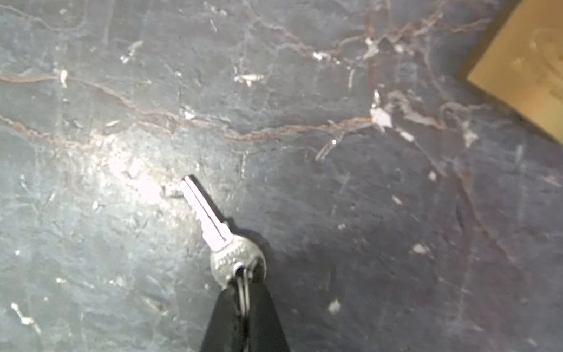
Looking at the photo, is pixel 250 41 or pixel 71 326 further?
pixel 71 326

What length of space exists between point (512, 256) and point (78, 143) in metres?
0.114

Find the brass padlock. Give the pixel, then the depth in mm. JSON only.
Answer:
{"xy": [555, 59], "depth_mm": 73}

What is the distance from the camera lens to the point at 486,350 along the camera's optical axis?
0.104m

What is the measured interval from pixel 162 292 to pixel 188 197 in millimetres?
28

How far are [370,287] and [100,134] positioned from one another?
0.265ft

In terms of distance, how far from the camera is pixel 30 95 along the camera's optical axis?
0.094 m

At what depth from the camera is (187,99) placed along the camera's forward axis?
91mm

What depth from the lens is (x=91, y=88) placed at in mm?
92

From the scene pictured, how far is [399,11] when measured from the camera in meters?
0.082

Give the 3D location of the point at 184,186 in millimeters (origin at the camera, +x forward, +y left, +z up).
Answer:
(98, 26, -2)

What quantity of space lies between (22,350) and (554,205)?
15.2cm

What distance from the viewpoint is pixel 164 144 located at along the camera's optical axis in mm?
95

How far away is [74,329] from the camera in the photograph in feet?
0.371

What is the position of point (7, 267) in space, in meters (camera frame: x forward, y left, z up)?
(0.109, 0.084, -0.026)

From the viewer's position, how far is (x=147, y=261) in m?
0.105

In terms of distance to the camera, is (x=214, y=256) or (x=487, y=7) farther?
(x=214, y=256)
